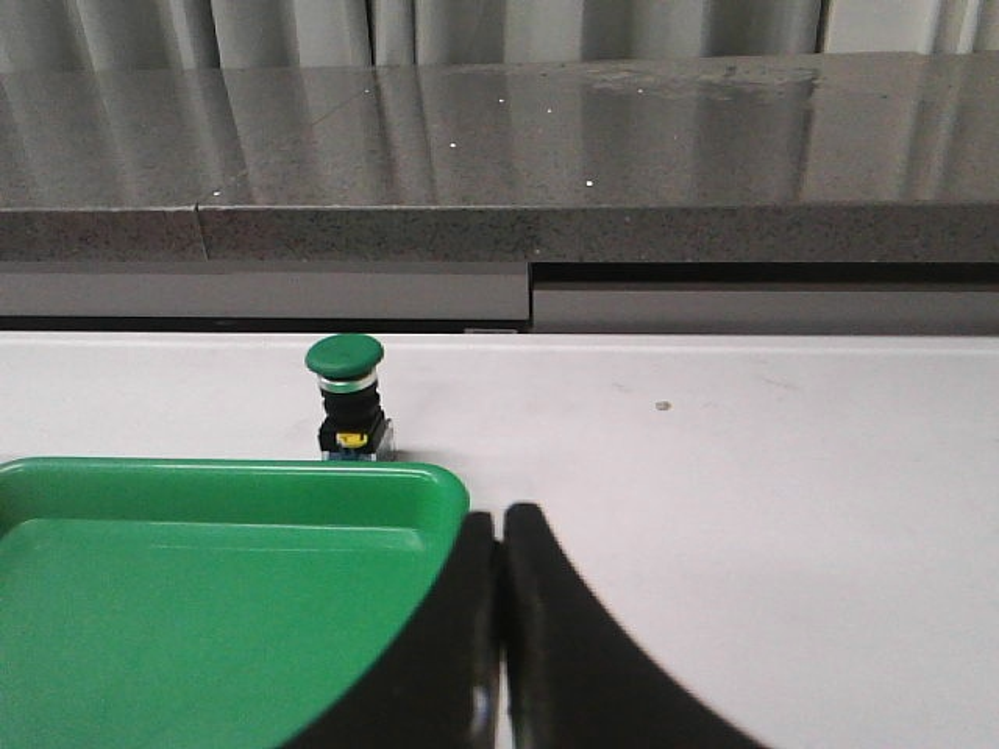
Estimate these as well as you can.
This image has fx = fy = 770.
The depth of the green button at pixel (341,358) is 38 centimetres.
Relative to my fingers, the green button at pixel (341,358) is on my left.
